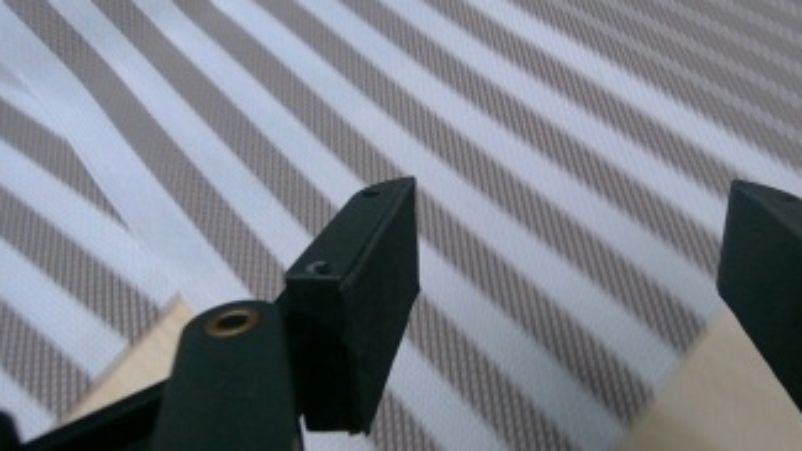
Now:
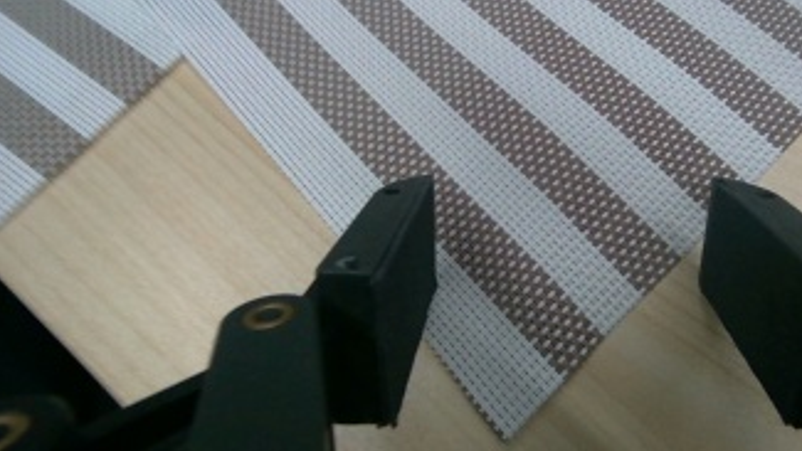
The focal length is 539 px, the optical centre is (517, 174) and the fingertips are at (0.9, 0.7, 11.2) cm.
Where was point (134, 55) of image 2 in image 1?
[137, 296]
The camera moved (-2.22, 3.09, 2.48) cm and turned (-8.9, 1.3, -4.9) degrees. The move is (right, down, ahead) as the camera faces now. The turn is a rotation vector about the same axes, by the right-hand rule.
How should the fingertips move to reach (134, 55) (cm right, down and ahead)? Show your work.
Match in image 1: (137, 296)
Lens distortion: small
Corrected for the turn = (137, 296) rotated by (8.9, -1.3, 4.9) degrees = (120, 179)
Disparity in y = 179 − 55 = 124 px
Pixels from centre = 179 − 174 = 5 px
Depth = (focal length × move down − pixels from centre × move ahead) / disparity = (539 × 3.09 − 5 × 2.48) / 124 = (1665.51 − 12.4) / 124 = 1653.11 / 124 = 13.3 cm
Right of the camera = (x − centre x) × depth / focal length = (134 − 517) × 13.3 / 539 = -9.5 cm
Down from the camera = (y − centre y) × depth / focal length = (55 − 174) × 13.3 / 539 = -2.9 cm
From the fingertips = (right, down, depth) − fingertips = (-9.5, -2.9, 13.3) − (0.9, 0.7, 11.2) = (-10.4, -3.6, 2.1) cm
Between the fingers? no
